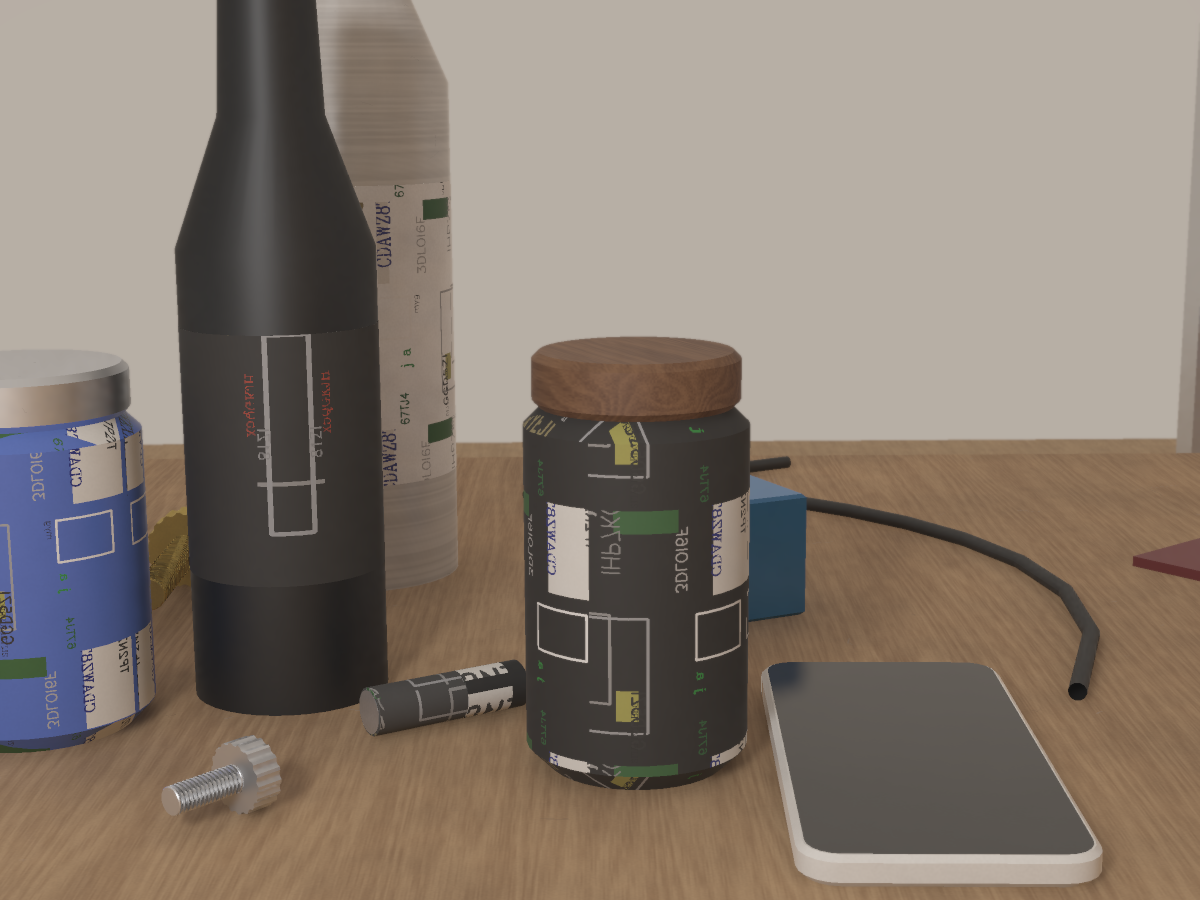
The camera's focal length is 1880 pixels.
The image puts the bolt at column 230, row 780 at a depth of 48 centimetres.
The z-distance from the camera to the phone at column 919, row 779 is 49 centimetres.
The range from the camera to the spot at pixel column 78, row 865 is 46 centimetres.
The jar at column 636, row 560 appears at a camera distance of 49 centimetres.
